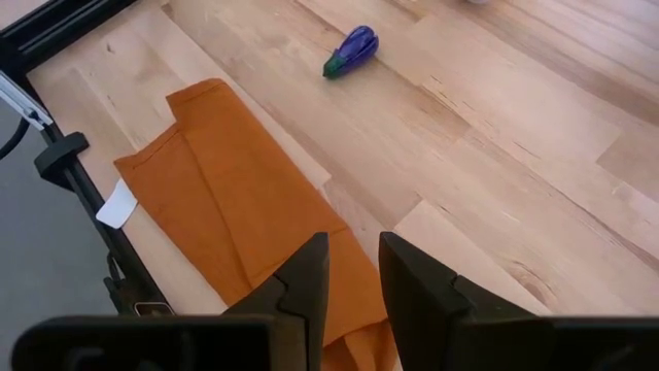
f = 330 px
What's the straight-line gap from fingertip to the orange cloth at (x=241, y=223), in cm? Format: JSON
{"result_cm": 23.7}
